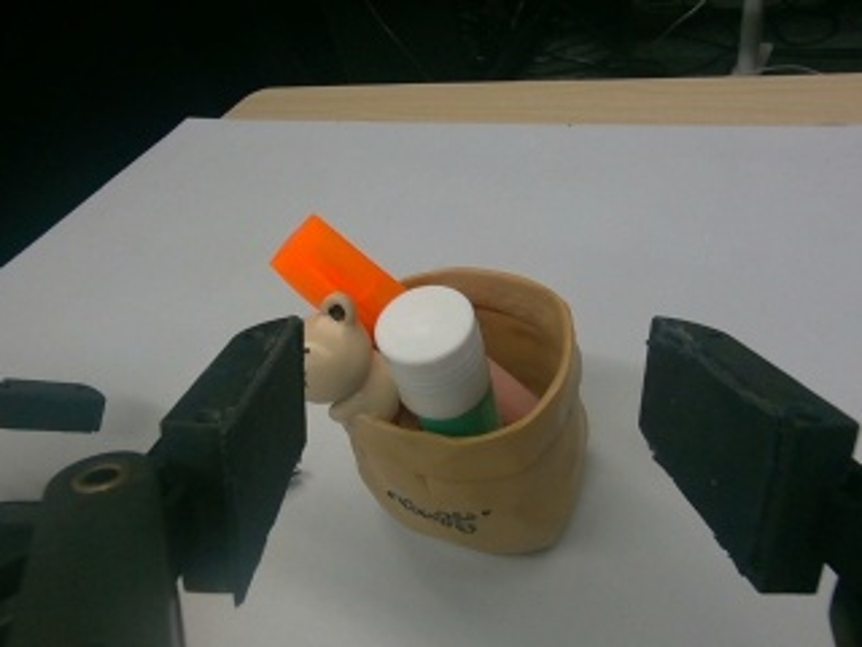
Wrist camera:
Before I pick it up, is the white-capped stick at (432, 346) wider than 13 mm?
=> Yep.
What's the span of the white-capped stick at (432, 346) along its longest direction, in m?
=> 0.042 m.
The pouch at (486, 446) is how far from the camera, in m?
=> 0.153 m.
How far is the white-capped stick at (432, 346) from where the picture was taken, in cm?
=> 14.0 cm.
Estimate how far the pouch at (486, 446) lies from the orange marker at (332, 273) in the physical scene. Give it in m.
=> 0.066 m.
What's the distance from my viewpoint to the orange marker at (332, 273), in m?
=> 0.172 m.
